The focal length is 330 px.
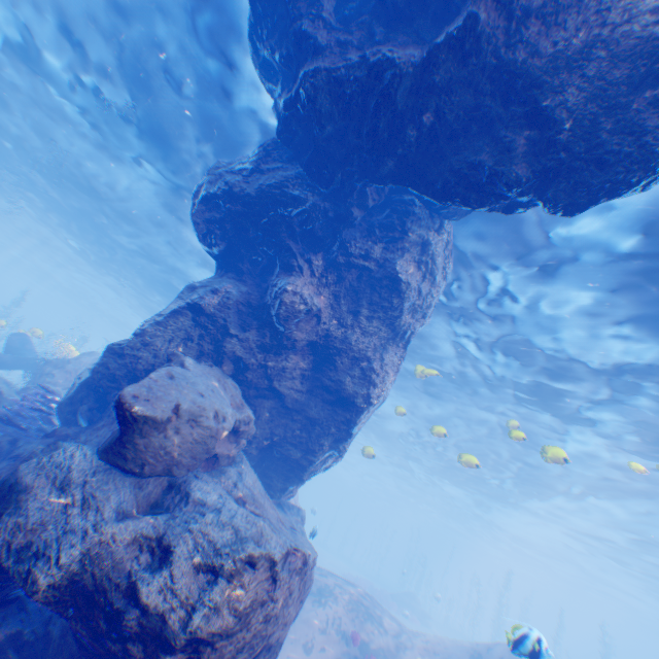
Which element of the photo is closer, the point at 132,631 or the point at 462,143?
the point at 132,631

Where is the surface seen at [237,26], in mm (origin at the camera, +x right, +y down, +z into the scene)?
(-2369, -7794, 8469)

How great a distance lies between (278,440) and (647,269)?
430 inches

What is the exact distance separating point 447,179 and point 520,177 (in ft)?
3.96

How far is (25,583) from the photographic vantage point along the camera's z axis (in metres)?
3.59

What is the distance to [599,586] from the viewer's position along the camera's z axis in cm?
4472

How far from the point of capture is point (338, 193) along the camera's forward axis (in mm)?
7738

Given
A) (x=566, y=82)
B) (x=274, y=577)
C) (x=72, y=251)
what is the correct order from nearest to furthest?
(x=566, y=82) → (x=274, y=577) → (x=72, y=251)

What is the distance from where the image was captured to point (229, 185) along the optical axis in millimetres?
7840

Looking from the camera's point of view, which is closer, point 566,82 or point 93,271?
point 566,82

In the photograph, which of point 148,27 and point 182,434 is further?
point 148,27

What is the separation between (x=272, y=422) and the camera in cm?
922

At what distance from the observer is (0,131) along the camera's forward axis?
18.6 metres

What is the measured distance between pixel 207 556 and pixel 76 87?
56.7 ft

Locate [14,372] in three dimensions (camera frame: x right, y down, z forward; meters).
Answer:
(-40.57, 5.51, 42.50)

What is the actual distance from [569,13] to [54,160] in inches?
945

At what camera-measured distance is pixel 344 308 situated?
891 cm

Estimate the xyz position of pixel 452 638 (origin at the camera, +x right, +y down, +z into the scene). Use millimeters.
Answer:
(4534, 11401, 12141)

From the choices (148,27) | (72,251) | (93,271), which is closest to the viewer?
(148,27)

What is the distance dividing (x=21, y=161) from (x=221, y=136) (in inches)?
711

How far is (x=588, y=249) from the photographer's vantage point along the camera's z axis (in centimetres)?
898

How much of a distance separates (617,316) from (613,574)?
4351 centimetres

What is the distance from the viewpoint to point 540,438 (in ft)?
61.7
